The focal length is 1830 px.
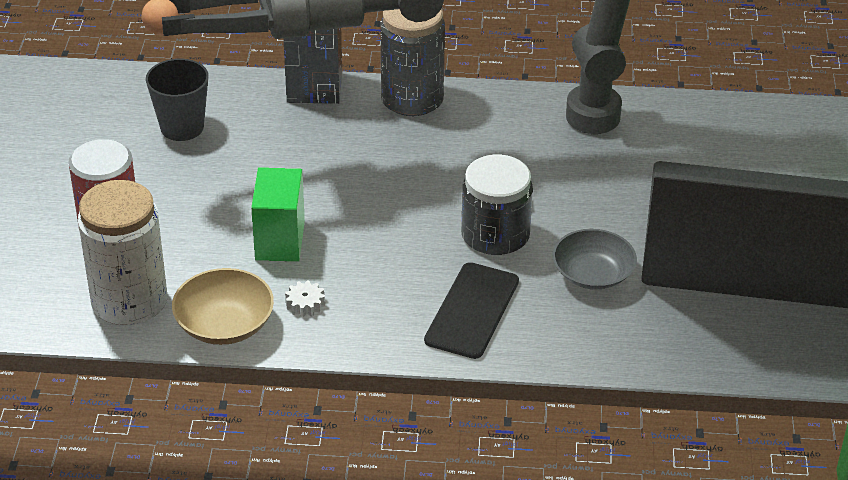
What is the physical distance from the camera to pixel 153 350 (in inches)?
81.22

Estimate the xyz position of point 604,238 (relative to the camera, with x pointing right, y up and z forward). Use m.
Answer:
(0.215, 0.002, 2.180)

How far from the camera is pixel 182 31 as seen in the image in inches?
83.05

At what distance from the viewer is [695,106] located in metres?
2.405

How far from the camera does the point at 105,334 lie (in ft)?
6.828

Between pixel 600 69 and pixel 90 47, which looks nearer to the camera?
pixel 600 69

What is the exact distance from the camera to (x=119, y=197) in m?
2.025

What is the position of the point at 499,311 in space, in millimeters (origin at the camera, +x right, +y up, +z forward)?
(87, -82, 2103)

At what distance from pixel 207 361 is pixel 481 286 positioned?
33.1cm

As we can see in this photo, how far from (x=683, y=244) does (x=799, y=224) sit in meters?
0.136

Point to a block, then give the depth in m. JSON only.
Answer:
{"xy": [278, 214], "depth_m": 2.124}

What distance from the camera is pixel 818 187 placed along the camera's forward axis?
2.266 metres

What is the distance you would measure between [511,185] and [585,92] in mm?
259

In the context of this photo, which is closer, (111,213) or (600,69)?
(111,213)

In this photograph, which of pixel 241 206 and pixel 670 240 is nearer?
pixel 670 240

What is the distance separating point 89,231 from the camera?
6.585ft

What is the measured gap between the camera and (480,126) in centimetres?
236.9

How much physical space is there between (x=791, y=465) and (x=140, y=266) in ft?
4.335
